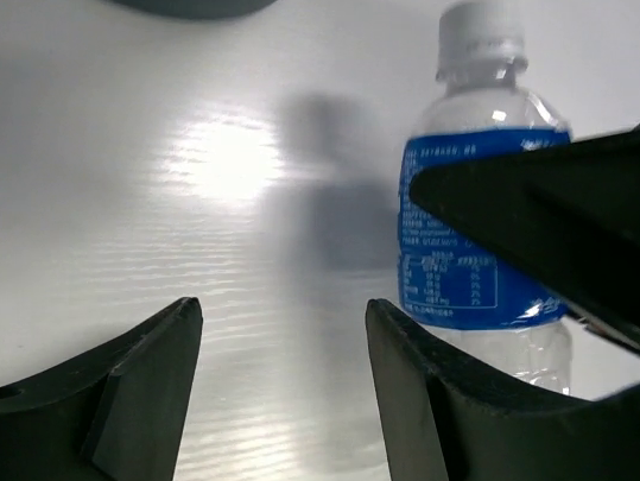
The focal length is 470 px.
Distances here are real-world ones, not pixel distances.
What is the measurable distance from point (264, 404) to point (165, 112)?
128mm

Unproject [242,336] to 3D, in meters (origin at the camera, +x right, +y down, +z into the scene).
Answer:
(-0.033, 0.041, 0.195)

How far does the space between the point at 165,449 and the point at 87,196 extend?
9.9 cm

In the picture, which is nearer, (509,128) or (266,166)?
(509,128)

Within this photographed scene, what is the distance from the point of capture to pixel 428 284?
16.9 cm

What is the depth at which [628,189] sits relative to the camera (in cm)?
13.9

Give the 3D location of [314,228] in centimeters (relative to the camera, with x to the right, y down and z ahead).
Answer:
(-0.3, -0.5, 21.8)

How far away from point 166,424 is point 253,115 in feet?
0.452

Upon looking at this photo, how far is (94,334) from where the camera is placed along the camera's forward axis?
164 mm

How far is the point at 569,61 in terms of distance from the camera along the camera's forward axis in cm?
35.1

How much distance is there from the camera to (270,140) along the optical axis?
0.686 feet

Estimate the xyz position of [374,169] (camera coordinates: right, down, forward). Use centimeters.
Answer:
(2.8, -3.6, 24.1)

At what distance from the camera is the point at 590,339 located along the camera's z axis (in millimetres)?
343

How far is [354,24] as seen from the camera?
0.240m

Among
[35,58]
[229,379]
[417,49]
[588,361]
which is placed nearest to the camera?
[35,58]

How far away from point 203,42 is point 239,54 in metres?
0.016

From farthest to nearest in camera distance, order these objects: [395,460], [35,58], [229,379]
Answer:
[229,379], [35,58], [395,460]

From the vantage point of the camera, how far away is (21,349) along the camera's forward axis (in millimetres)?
151

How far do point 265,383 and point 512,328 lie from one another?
0.103 m

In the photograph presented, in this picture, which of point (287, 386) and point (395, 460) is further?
point (287, 386)

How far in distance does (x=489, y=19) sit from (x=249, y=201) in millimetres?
115

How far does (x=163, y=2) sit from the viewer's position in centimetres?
17.6

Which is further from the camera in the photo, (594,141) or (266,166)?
(266,166)
